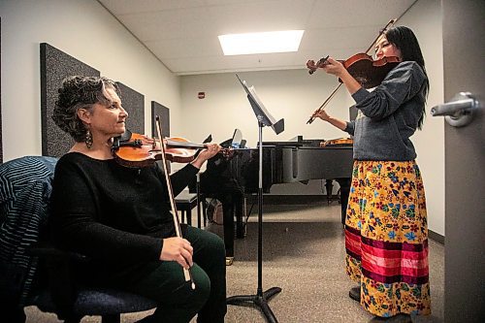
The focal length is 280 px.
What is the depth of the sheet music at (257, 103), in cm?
138.4
